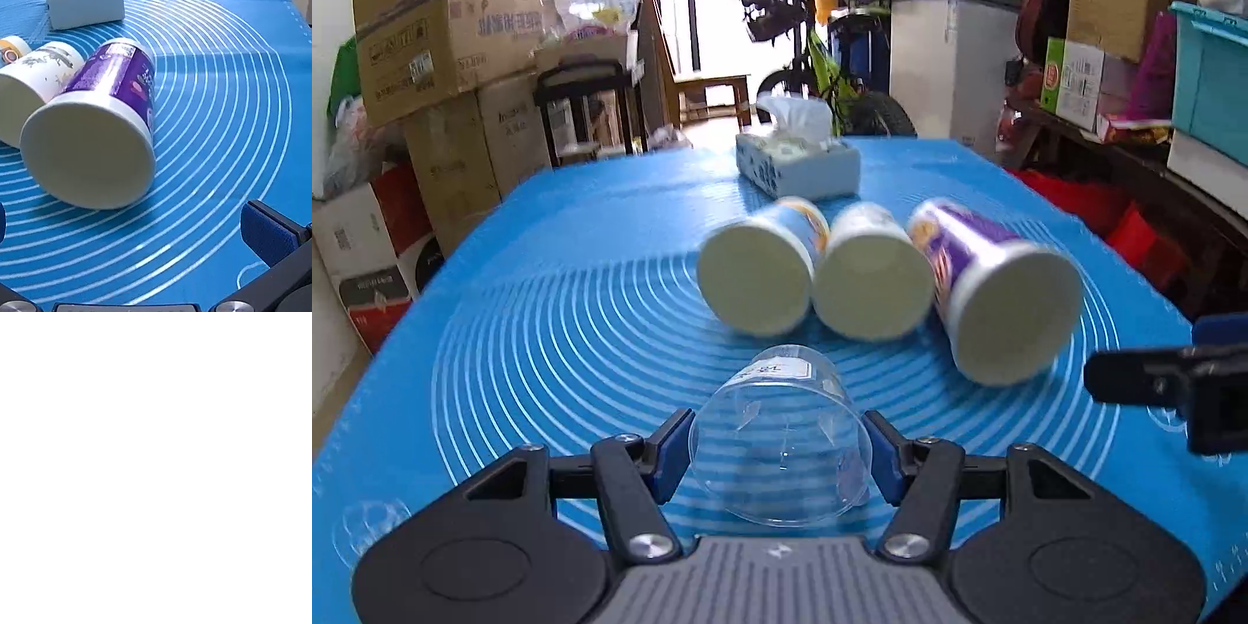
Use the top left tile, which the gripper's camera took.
Q1. I'd like the distance from the camera to the blue mat seen at (229,78). In centimeters, please.
A1. About 33.4 centimetres.

Q2. I'd like the distance from the camera to point (184,294). In centimeters, please.
A2. About 19.4 centimetres.

Q3. I'd like the distance from the camera to point (161,202). In centimeters, please.
A3. About 23.9 centimetres.

Q4. I'd like the distance from the camera to point (141,230). In centimeters, please.
A4. About 22.4 centimetres.

Q5. I'd like the distance from the camera to point (276,91). In centimeters, please.
A5. About 31.9 centimetres.

Q6. I'd like the distance from the camera to point (75,127). In centimeters, please.
A6. About 19.5 centimetres.

